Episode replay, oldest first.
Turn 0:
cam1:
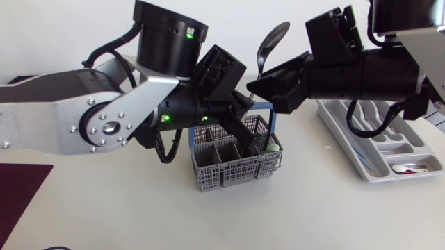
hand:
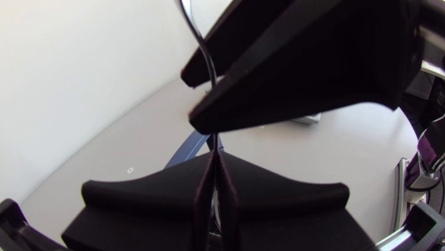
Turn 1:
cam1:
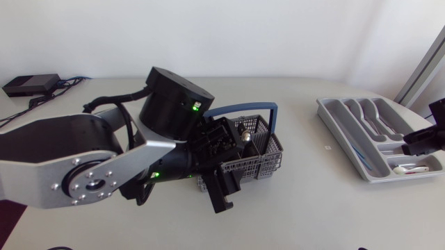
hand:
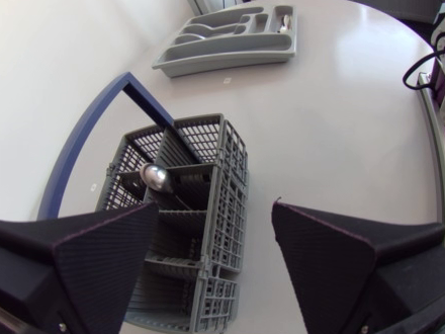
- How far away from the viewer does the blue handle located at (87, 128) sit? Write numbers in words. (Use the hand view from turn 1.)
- one hundred fifty-two millimetres
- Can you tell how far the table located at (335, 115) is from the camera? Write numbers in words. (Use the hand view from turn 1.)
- three hundred thirty-one millimetres
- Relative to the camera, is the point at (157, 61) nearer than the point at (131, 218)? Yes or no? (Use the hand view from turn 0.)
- no
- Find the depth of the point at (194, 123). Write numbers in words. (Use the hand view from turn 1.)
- two hundred sixty-seven millimetres
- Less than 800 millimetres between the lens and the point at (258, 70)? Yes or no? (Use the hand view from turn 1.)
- yes
